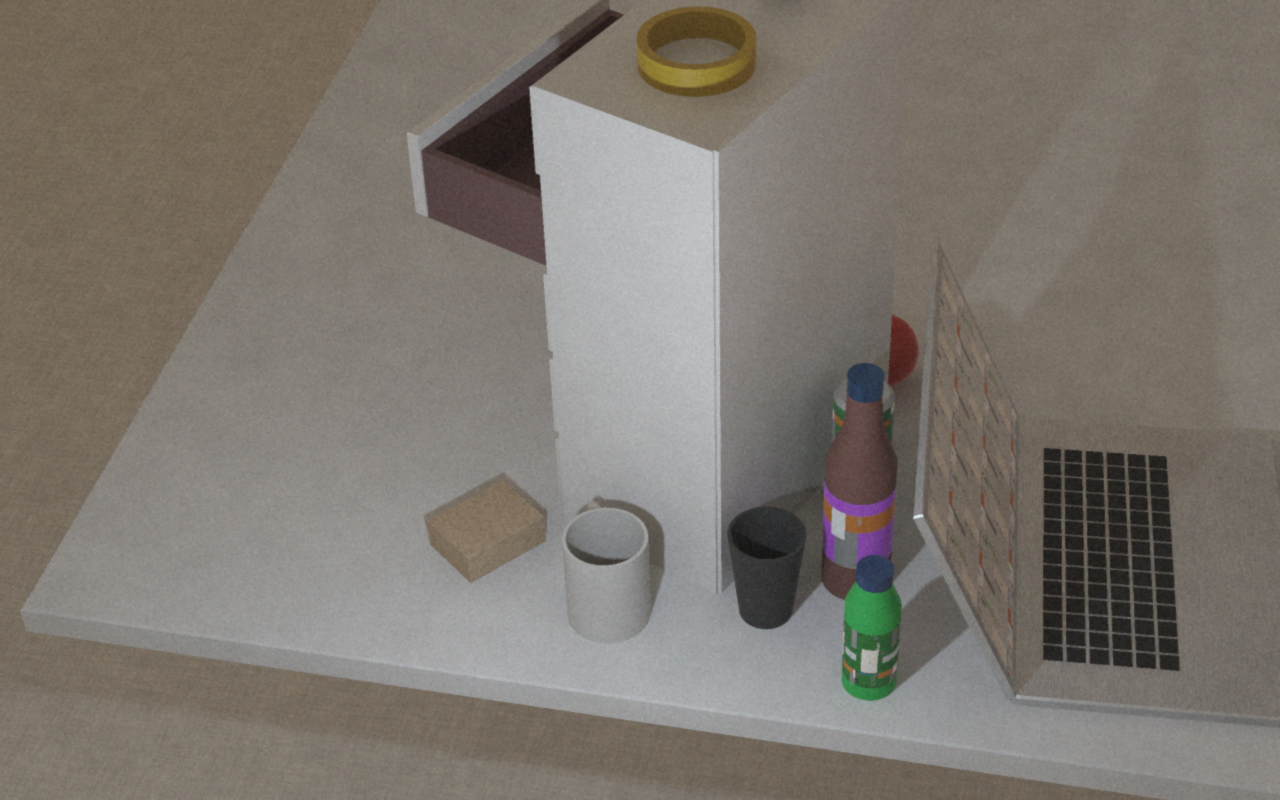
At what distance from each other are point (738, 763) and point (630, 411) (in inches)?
33.27

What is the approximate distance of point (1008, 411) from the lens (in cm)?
201.9

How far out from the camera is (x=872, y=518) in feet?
6.017

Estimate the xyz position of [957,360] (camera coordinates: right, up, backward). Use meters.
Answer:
(0.273, 0.034, -1.892)

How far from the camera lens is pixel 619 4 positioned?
2664mm

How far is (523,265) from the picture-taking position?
2.274 m

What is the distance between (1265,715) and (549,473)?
669 millimetres

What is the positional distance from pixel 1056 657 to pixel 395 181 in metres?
0.951

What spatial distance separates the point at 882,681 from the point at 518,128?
57.0 centimetres

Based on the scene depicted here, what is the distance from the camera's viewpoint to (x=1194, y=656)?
1.823 metres

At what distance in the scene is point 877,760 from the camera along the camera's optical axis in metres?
2.560

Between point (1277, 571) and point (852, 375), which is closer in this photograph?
point (852, 375)

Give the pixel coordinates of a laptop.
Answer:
(1097,543)

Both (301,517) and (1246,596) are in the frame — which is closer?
(1246,596)

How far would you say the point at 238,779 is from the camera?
2.566m

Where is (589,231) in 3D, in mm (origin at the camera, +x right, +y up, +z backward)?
(-40, 133, -1738)

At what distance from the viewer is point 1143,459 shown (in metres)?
2.005

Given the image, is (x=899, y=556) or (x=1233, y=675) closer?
(x=1233, y=675)
